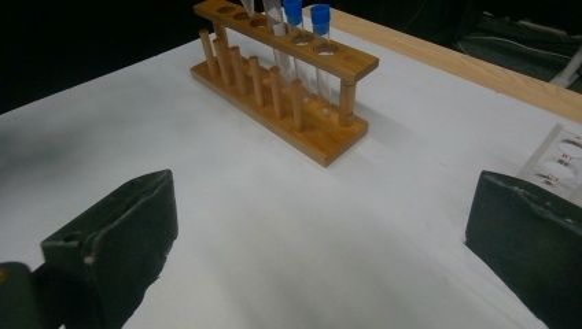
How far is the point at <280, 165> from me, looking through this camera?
I'd say 0.292 m.
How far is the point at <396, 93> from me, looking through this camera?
I'd say 0.358 m.
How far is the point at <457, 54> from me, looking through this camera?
I'd say 0.451 m.
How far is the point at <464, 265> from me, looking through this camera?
I'd say 0.216 m.
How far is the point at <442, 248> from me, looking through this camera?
I'd say 0.225 m.
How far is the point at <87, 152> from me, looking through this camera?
I'd say 0.319 m.
